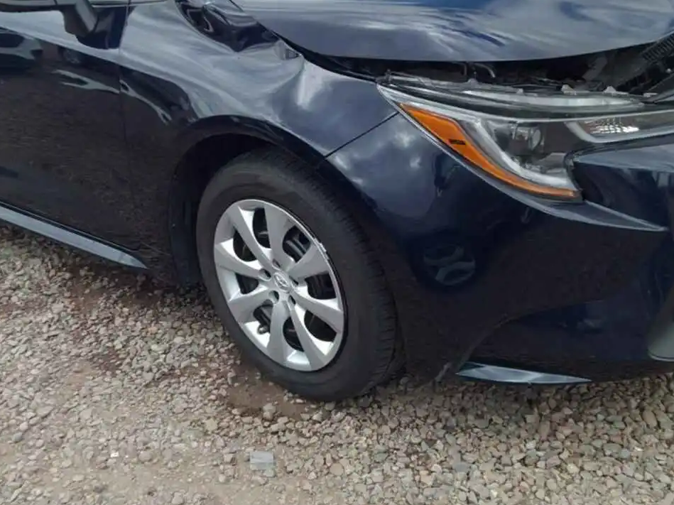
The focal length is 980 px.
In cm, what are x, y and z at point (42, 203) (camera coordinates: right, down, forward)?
(-104, -17, 343)

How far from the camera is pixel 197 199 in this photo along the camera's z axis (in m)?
2.94

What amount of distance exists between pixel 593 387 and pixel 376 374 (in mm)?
670

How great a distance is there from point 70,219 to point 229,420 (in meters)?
0.97

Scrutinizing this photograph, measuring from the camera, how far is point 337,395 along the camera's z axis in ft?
9.13

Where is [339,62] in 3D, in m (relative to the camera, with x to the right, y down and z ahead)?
(0.01, -0.48, 2.47)

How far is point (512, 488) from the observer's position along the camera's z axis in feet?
8.39

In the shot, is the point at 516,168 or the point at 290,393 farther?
the point at 290,393

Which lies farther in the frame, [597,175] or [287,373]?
[287,373]

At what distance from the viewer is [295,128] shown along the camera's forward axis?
2.47 m

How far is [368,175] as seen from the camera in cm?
239

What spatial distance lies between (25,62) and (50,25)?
17 cm

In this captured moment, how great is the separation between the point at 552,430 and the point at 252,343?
89cm

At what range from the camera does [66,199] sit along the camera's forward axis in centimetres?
330

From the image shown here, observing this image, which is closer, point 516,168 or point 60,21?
point 516,168

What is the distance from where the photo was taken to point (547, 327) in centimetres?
242

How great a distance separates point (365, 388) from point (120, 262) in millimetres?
980

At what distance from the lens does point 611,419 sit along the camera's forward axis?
275cm

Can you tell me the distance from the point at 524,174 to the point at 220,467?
3.78 ft

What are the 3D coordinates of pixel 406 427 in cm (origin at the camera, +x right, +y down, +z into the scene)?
(19, 48, 278)

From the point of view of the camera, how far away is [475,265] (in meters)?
2.37
